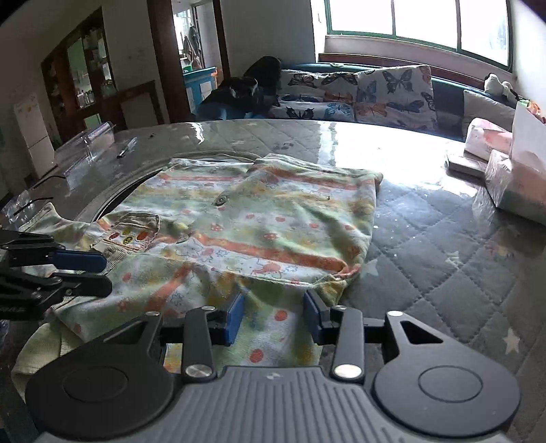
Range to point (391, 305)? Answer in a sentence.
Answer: That's 166 millimeters.
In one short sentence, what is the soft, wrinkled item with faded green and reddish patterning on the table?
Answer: It is a piece of patterned fabric.
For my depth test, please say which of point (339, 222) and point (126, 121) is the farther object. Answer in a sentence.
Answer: Point (126, 121) is deeper.
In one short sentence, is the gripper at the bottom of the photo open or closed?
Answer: The gripper is open.
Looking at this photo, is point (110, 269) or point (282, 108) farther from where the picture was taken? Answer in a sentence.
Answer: It would be point (282, 108).
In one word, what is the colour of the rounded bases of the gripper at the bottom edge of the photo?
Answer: Black
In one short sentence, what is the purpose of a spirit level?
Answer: A spirit level is used to check whether a surface is horizontal or vertical.
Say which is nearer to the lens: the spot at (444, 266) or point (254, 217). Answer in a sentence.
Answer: It looks like the spot at (444, 266) is nearer.
